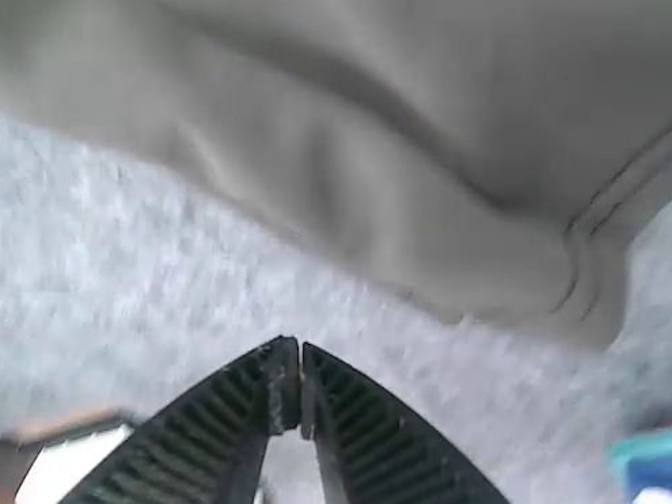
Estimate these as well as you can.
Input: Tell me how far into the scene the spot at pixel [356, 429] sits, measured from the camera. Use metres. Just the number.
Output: 0.104
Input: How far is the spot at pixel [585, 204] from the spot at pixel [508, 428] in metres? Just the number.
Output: 0.094
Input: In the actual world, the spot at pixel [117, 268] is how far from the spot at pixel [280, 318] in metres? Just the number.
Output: 0.055
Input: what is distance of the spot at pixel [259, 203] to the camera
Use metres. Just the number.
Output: 0.177
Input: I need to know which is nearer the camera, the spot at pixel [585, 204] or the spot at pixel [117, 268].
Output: spot at pixel [585, 204]
